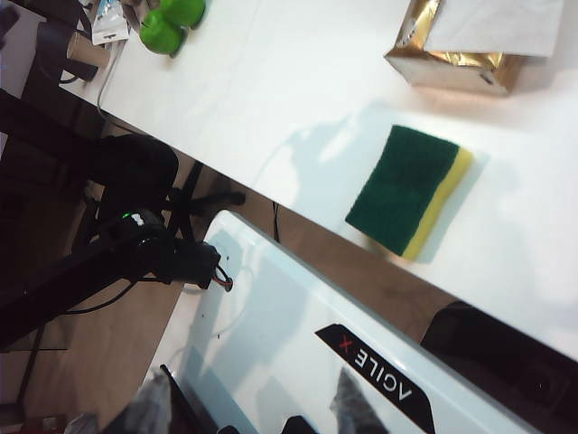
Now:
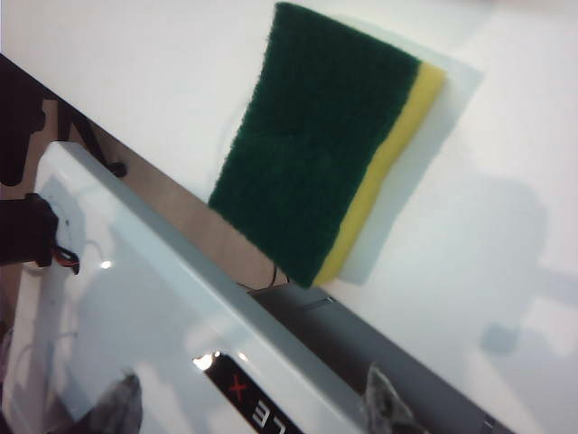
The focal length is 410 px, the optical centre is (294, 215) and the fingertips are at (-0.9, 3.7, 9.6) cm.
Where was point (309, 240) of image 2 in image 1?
[402, 231]
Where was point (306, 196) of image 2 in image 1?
[401, 210]
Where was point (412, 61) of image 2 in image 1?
[455, 146]
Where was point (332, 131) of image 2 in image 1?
[417, 179]
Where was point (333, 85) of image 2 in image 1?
[418, 158]
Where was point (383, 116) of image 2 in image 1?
[442, 169]
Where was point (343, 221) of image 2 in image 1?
[421, 220]
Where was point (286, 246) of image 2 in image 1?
[389, 235]
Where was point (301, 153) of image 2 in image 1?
[400, 190]
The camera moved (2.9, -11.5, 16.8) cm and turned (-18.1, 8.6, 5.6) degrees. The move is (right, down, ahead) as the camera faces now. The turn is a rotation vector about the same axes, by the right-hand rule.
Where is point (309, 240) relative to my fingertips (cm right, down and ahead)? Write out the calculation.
Same point in image 1: (402, 231)
Lens distortion: small
Corrected for the turn = (402, 231) rotated by (18.1, -8.6, -5.6) degrees = (336, 92)
Shift in y = 92 - 240 = -148 px
Pixels from centre = 92 - 215 = -123 px
Depth = (focal length × move down - pixels from centre × move ahead) / shift = (410 × (-11.5) - (-123) × 16.8) / (-148) = (-4715 - (-2066.4)) / (-148) = -2648.6 / (-148) = 17.9 cm
Right of the camera = (x - centre x) × depth / focal length = (309 - 294) × 17.9 / 410 = 0.7 cm
Down from the camera = (y - centre y) × depth / focal length = (240 - 215) × 17.9 / 410 = 1.1 cm
From the fingertips = (right, down, depth) - fingertips = (0.7, 1.1, 17.9) - (-0.9, 3.7, 9.6) = (1.6, -2.6, 8.3) cm
Would the fingertips close on that exact spot? no
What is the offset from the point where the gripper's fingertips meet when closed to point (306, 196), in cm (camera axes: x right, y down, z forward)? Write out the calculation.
Same point in image 1: (401, 210)
Lens distortion: small
Corrected for the turn = (401, 210) rotated by (18.1, -8.6, -5.6) degrees = (334, 69)
Shift in y = 69 - 196 = -127 px
Pixels from centre = 69 - 215 = -146 px
Depth = (focal length × move down - pixels from centre × move ahead) / shift = (410 × (-11.5) - (-146) × 16.8) / (-127) = (-4715 - (-2452.8)) / (-127) = -2262.2 / (-127) = 17.8 cm
Right of the camera = (x - centre x) × depth / focal length = (306 - 294) × 17.8 / 410 = 0.5 cm
Down from the camera = (y - centre y) × depth / focal length = (196 - 215) × 17.8 / 410 = -0.8 cm
From the fingertips = (right, down, depth) - fingertips = (0.5, -0.8, 17.8) - (-0.9, 3.7, 9.6) = (1.4, -4.5, 8.2) cm
Would the fingertips close on that exact spot? no
